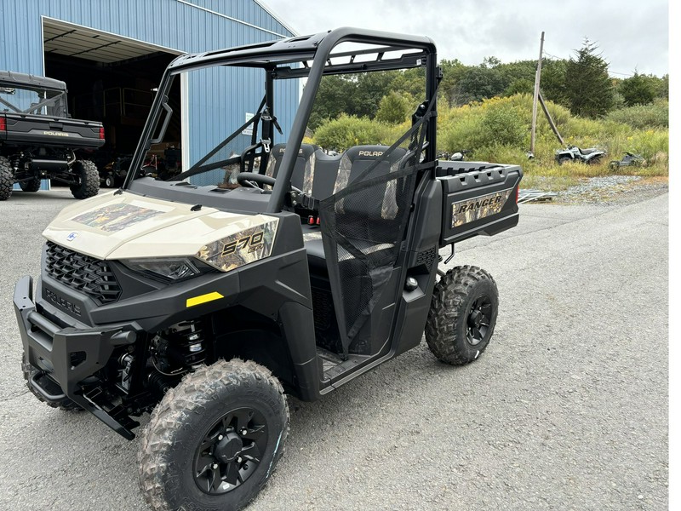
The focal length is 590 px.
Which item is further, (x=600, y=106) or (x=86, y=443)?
(x=600, y=106)

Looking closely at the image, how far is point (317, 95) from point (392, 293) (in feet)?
3.81

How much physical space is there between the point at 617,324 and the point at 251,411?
11.2 feet

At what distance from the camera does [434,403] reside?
333 centimetres

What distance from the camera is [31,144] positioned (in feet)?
35.3

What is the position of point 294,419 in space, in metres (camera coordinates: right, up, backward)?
(-0.24, -0.87, -3.09)

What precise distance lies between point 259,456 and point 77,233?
121cm

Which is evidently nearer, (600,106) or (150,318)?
(150,318)

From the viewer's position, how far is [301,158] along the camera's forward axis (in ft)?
12.8

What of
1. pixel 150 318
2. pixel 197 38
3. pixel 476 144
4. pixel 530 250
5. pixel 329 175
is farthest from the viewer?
pixel 476 144

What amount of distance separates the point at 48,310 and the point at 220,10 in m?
14.8

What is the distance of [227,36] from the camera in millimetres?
15784

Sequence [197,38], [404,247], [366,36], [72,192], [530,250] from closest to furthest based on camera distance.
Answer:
1. [366,36]
2. [404,247]
3. [530,250]
4. [72,192]
5. [197,38]

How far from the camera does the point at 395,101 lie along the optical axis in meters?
4.87

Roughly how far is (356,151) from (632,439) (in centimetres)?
224

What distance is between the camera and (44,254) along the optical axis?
2.67 meters

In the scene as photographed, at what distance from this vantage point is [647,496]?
2531 mm

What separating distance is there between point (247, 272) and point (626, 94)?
4278cm

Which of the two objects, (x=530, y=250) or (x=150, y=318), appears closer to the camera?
(x=150, y=318)

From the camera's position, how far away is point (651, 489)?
2.58 metres

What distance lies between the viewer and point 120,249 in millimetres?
2171

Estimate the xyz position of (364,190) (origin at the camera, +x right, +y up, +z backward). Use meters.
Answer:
(0.12, 0.32, -2.91)

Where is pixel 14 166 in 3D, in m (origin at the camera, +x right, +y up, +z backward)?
(-6.36, 1.74, -11.30)
